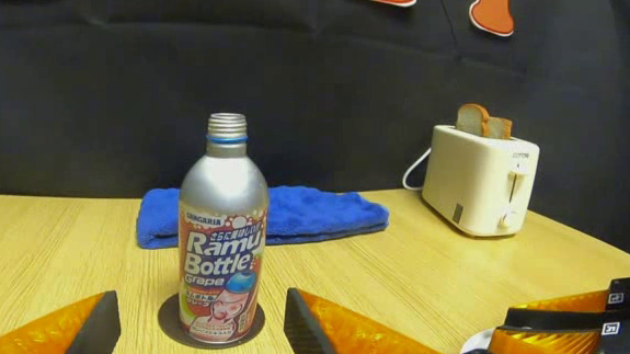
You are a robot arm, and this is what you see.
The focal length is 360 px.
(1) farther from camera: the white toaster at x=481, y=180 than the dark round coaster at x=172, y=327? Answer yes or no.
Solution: Yes
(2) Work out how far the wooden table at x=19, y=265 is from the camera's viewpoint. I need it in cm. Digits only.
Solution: 26.3
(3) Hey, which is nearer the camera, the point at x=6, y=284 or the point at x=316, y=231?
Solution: point at x=6, y=284
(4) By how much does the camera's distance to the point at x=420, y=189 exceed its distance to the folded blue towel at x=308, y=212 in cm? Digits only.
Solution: 24.5
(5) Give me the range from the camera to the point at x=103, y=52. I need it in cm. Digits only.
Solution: 39.7
